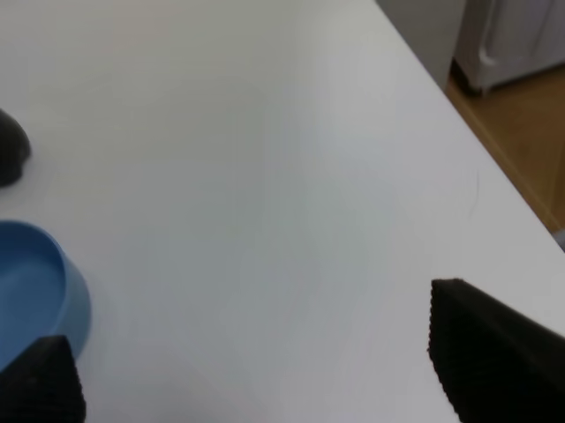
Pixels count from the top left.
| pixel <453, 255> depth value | 38.2 cm. |
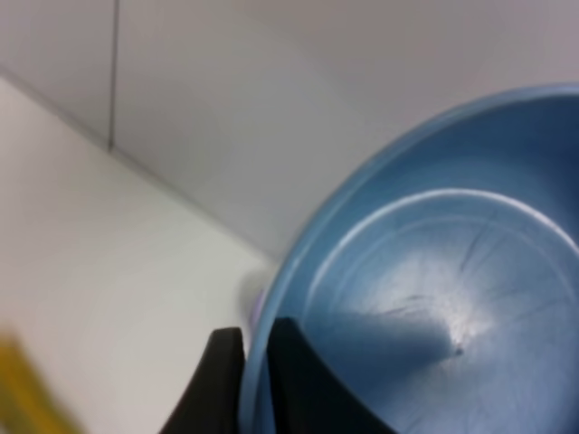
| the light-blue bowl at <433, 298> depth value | 15.0 cm. |
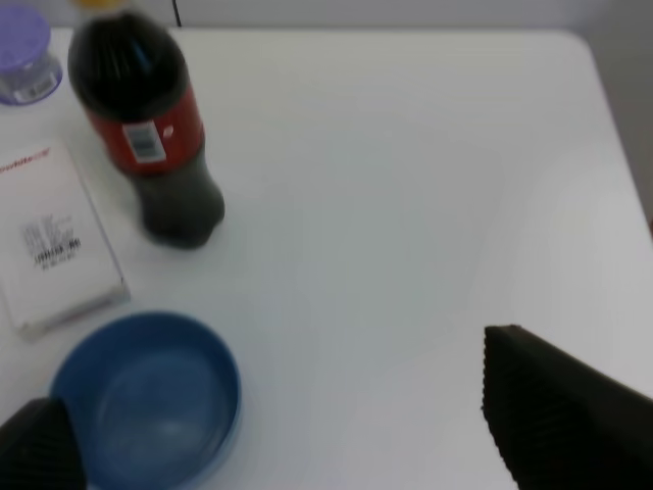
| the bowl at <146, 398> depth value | 42.1 cm. |
